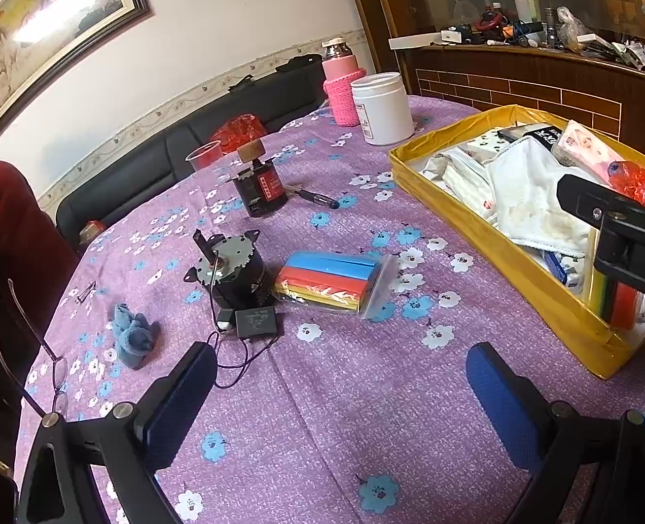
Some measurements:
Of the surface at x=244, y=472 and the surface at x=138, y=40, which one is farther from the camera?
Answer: The surface at x=138, y=40
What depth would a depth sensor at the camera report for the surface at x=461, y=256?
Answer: 23.3cm
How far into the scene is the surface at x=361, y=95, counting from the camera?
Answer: 41.1cm
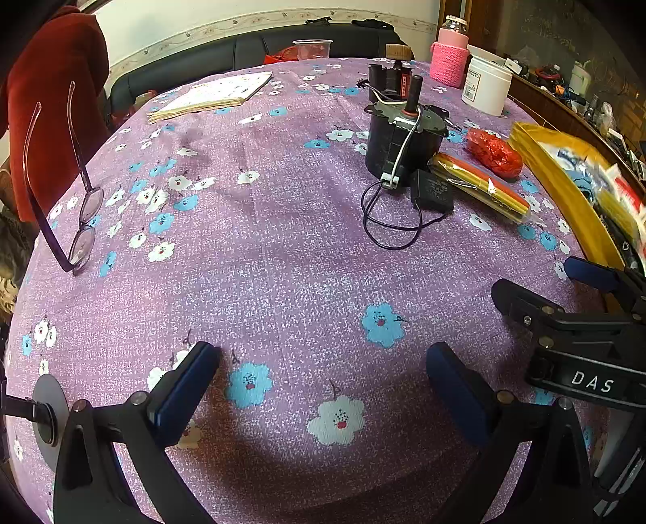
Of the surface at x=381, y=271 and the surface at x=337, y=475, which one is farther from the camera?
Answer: The surface at x=381, y=271
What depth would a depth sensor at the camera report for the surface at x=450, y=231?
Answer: 15.2cm
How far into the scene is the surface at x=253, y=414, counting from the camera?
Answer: 9.5cm
